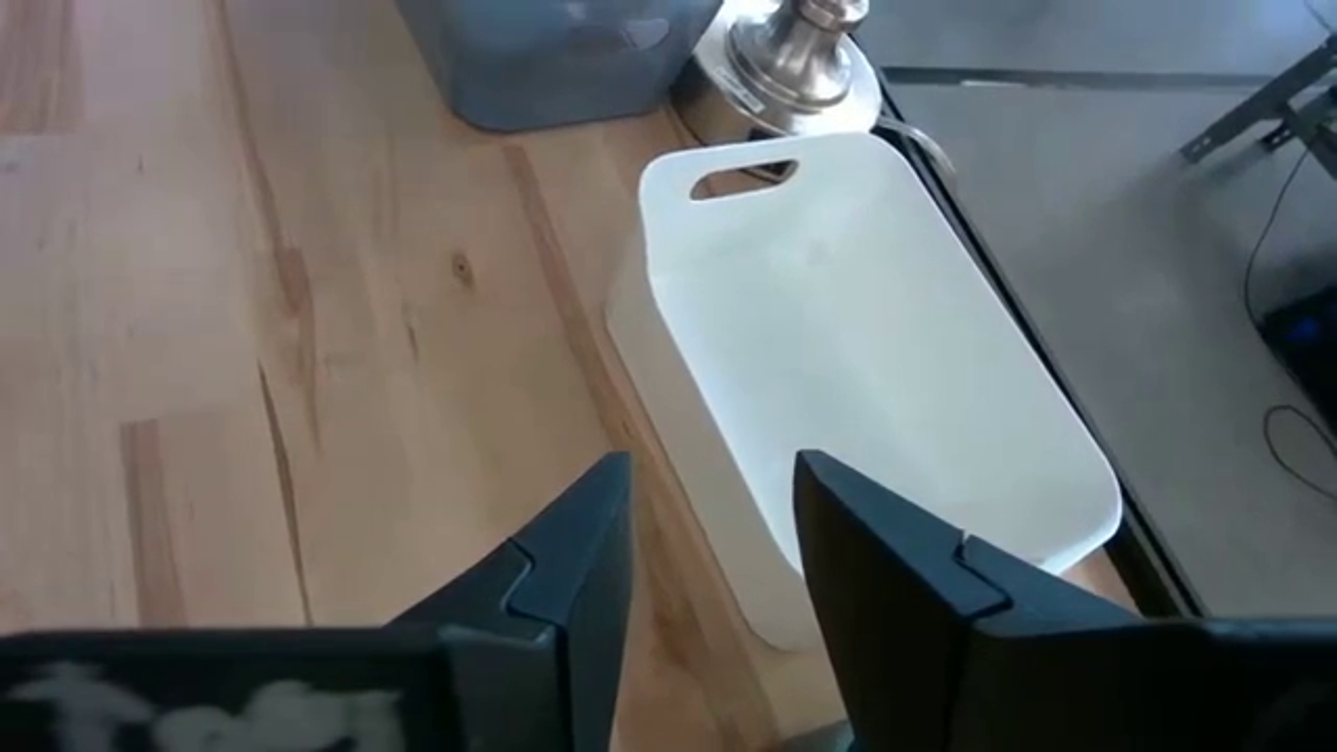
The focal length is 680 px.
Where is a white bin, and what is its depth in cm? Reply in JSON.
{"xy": [876, 377], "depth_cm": 34.1}
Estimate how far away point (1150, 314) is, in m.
1.960
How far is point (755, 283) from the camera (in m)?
0.348
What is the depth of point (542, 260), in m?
0.315
